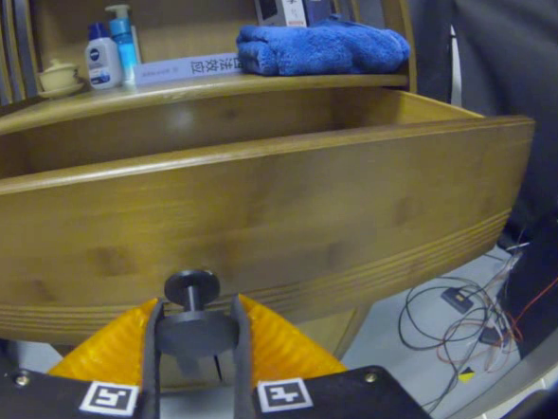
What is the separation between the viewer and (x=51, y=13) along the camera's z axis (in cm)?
37.0

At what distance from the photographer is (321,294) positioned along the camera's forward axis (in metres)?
0.174

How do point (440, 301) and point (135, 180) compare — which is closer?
point (135, 180)

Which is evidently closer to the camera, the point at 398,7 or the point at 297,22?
the point at 398,7

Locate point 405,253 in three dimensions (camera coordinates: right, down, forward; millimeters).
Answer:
(80, 32, 182)

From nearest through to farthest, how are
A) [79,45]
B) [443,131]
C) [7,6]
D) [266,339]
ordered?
[266,339]
[443,131]
[7,6]
[79,45]

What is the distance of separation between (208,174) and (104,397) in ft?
0.324

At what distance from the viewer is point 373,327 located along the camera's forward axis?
2.914 ft

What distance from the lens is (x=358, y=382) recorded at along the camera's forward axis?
7.1 centimetres

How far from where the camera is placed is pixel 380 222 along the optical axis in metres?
0.161

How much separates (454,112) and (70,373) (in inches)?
12.68

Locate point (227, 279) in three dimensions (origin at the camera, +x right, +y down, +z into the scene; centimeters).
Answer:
(-2.4, 4.0, 14.8)

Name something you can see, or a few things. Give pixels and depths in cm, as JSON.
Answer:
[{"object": "wooden drawer", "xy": [194, 213], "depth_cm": 12.7}, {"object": "little cup", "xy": [58, 77], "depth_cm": 38.1}, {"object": "blue towel", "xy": [321, 49], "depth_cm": 25.8}, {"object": "tabletop", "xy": [174, 93], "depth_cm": 24.5}]

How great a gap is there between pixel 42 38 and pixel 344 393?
0.730 meters

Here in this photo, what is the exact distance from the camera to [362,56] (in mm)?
269

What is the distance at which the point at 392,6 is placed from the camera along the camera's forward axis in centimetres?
26.4

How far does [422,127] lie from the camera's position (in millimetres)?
153

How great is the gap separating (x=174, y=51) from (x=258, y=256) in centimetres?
55.7
